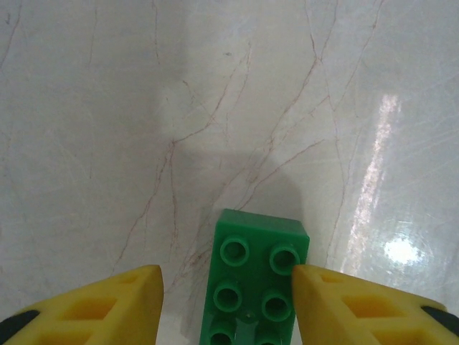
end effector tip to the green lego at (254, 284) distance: 0.4 inches
